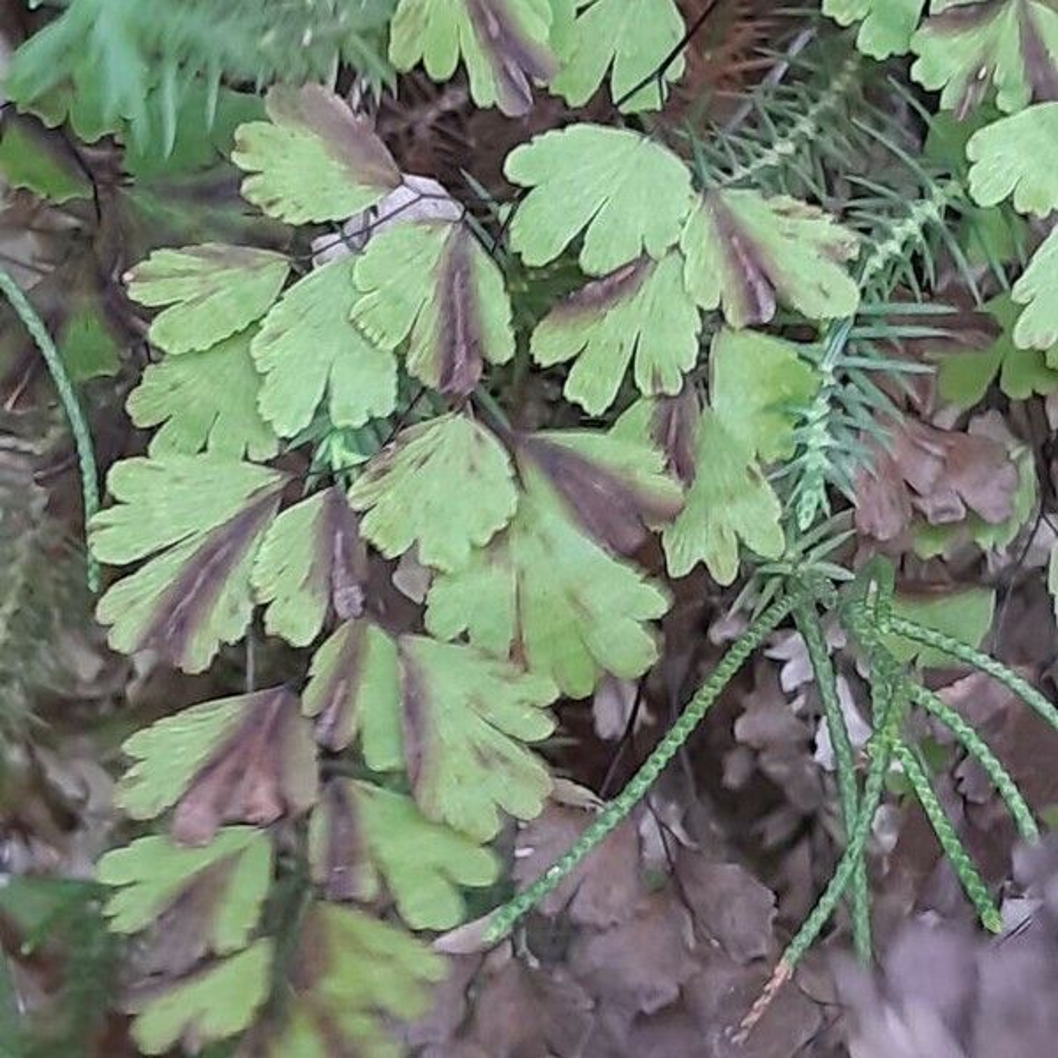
> What's the camera depth reading for the curled dry leaf at <935, 480> in mm? Leave out the unit.
230
> depth of the scaly green stem at <859, 834>
(Unit: mm) Leave out the unit.
204
> How far is the curled dry leaf at <935, 480> located from the scaly green stem at <859, 834> in mm? Leave out the unit.
41
> Does the camera see the point at <143, 801> at a greater distance than the point at <967, 531>? Yes or no?
No
> Distance of the point at <947, 785> relative to the point at <143, 801> in mm? Leave out the unit.
88
